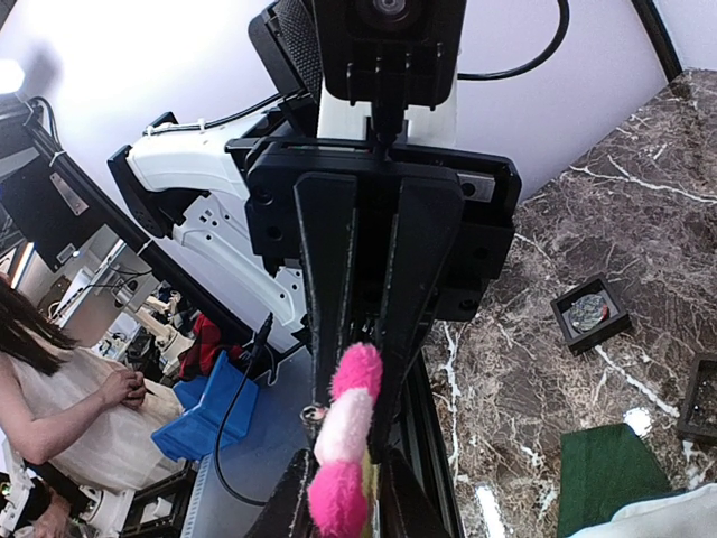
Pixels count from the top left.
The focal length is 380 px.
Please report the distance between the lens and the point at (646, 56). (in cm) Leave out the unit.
49.3
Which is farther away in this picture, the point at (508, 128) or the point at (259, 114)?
point at (508, 128)
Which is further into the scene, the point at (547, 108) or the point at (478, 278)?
point at (547, 108)
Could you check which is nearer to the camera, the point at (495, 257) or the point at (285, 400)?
point at (495, 257)
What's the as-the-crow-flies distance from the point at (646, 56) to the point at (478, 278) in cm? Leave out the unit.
73.8
